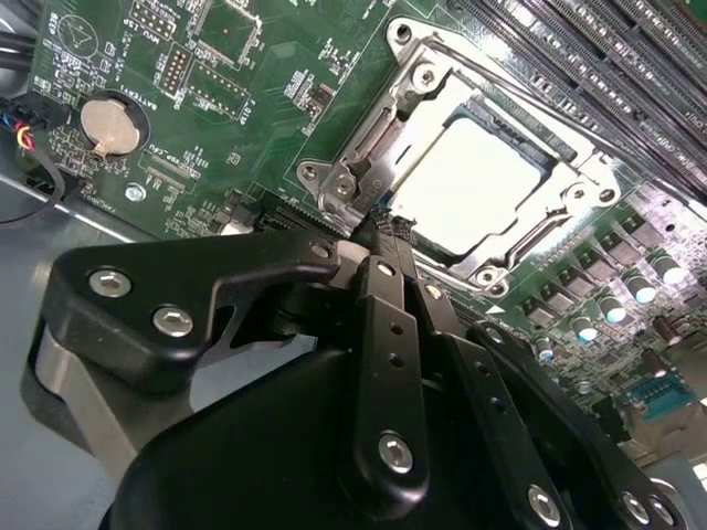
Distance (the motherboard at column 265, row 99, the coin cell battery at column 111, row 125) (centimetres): 5.4
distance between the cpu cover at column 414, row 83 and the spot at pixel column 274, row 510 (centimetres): 12.1
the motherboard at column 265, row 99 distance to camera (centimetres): 14.7
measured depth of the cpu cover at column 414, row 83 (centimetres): 13.4
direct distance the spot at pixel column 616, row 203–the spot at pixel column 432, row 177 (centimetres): 7.2
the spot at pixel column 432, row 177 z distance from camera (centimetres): 15.1
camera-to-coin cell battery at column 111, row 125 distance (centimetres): 14.8
